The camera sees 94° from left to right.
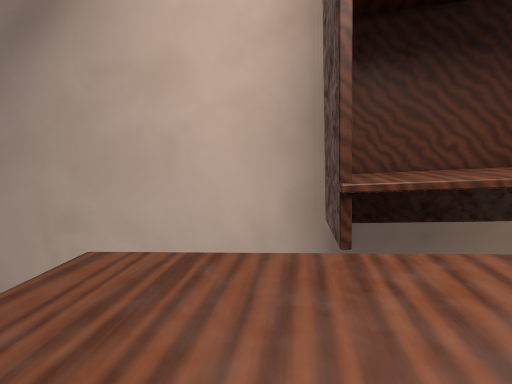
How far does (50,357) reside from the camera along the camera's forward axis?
244 mm

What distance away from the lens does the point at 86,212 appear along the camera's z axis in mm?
1233

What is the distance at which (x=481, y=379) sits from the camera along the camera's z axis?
195mm

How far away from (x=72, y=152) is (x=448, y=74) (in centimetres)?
156.4

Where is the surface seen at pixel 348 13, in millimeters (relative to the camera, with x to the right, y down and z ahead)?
(203, -392, 528)

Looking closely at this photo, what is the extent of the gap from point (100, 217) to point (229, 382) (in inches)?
50.34

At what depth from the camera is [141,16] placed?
3.405 feet

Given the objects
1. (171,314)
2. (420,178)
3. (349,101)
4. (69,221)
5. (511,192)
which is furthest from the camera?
(69,221)

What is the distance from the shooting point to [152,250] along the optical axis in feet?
3.97

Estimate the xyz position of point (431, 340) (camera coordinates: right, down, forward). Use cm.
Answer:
(17.3, 14.7, 23.7)

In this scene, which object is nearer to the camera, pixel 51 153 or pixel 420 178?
pixel 420 178

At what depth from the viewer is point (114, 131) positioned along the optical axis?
114.0 cm

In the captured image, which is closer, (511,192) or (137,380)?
(137,380)

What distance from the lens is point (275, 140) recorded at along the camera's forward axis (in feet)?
3.39

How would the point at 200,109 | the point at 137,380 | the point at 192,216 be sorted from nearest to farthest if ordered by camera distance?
the point at 137,380 < the point at 200,109 < the point at 192,216

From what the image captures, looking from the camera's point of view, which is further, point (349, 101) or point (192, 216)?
point (192, 216)

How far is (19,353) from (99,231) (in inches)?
44.73

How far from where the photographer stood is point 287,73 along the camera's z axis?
98.5 cm

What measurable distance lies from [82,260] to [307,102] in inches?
35.88

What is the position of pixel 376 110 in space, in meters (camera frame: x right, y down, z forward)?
(0.380, -0.257, 0.758)

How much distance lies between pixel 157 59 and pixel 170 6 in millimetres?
217

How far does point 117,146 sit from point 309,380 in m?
1.24

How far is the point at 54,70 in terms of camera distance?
1.14 meters
